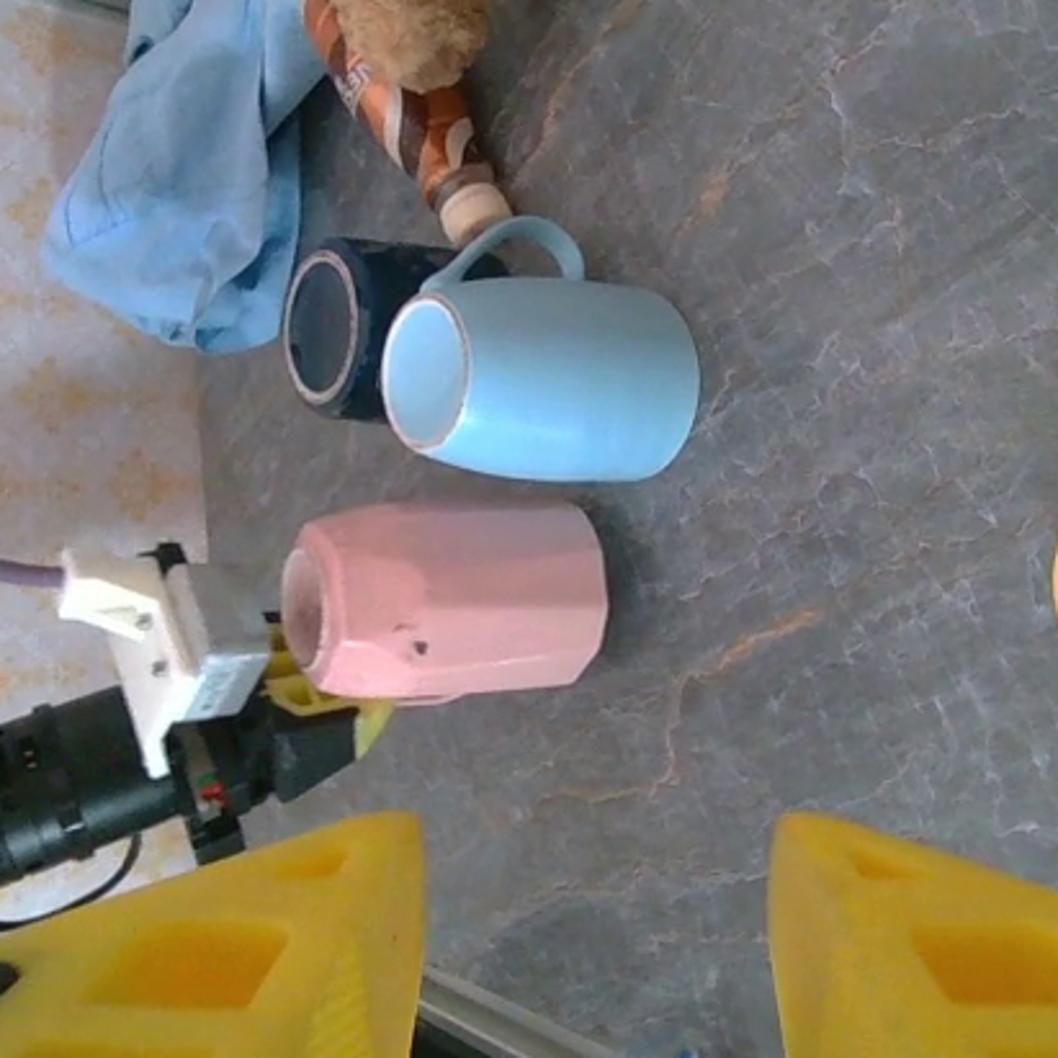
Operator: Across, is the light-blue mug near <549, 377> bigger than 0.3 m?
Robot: no
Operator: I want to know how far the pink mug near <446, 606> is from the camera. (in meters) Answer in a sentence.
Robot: From the viewpoint of this photo, the pink mug near <446, 606> is 0.373 m away.
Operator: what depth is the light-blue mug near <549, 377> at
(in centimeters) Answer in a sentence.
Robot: From the viewpoint of this photo, the light-blue mug near <549, 377> is 36.2 cm away.
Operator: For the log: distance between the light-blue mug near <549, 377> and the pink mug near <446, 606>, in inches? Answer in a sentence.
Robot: The straight-line distance between the light-blue mug near <549, 377> and the pink mug near <446, 606> is 3.7 in.
